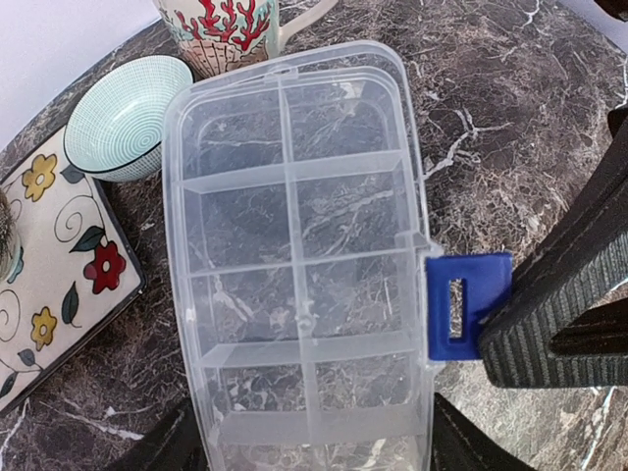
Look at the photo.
Operator: To put a marker next to the coral-printed mug near (221,34) on the side farthest from the floral tile near (77,275), should it go on the right or left of the coral-printed mug near (221,34) in the photo?
Robot: right
Operator: After mirroring the image left-to-right, would the floral tile near (77,275) sit to the left or right of the coral-printed mug near (221,34)?
Robot: right
Operator: Starting at the camera, which would the arm touch after the shorter straight move, the blue latch near (485,275) or the coral-printed mug near (221,34)?
Robot: the blue latch
